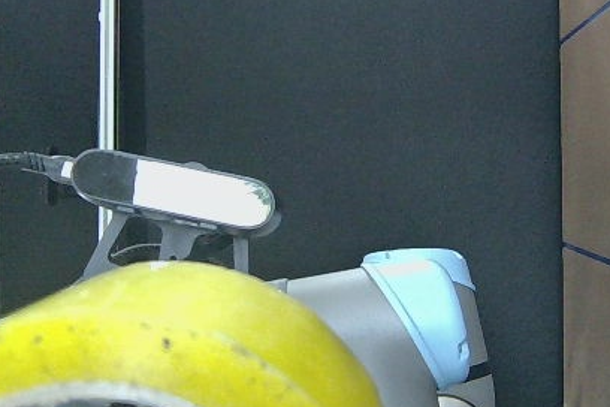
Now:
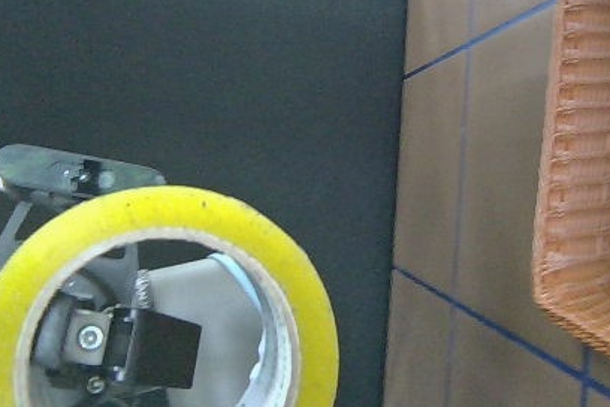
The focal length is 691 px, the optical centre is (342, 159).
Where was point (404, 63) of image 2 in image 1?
[559, 27]
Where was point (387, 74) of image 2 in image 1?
[542, 41]
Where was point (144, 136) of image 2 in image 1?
[298, 127]
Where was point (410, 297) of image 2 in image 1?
[585, 273]
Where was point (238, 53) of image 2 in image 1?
[383, 35]
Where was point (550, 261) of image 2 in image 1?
out of view
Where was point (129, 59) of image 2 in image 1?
[279, 53]
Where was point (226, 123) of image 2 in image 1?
[377, 107]
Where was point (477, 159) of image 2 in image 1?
out of view
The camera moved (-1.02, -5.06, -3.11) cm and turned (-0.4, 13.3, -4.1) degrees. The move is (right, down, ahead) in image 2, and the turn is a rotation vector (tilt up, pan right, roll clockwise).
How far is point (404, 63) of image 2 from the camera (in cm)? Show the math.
Match in image 1: (559, 27)
Lens distortion: small
Corrected for the turn = (559, 27) rotated by (0.4, -13.3, 4.1) degrees = (401, 38)
Disparity in y = 38 - 63 = -25 px
Pixels from centre = 38 - 159 = -121 px
Depth = (focal length * move down - pixels from centre * move ahead) / disparity = (691 * (-5.06) - (-121) * (-3.11)) / (-25) = (-3496.46 - 376.31) / (-25) = -3872.77 / (-25) = 154.9 cm
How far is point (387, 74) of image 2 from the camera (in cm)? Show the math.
Match in image 1: (542, 41)
Lens distortion: small
Corrected for the turn = (542, 41) rotated by (0.4, -13.3, 4.1) degrees = (384, 49)
Disparity in y = 49 - 74 = -25 px
Pixels from centre = 49 - 159 = -110 px
Depth = (focal length * move down - pixels from centre * move ahead) / disparity = (691 * (-5.06) - (-110) * (-3.11)) / (-25) = (-3496.46 - 342.1) / (-25) = -3838.56 / (-25) = 153.5 cm
